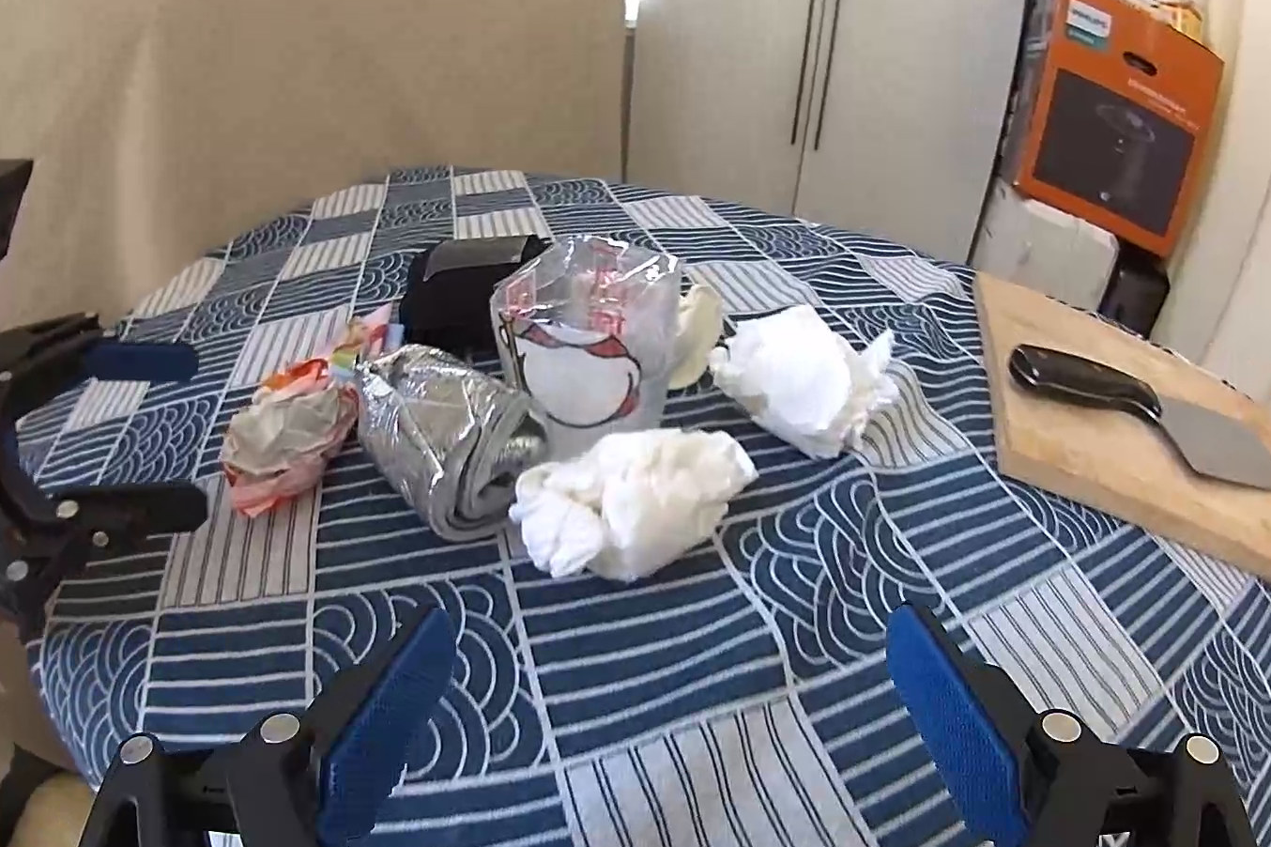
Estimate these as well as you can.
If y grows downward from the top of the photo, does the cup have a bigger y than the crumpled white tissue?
no
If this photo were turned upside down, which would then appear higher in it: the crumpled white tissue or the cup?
the crumpled white tissue
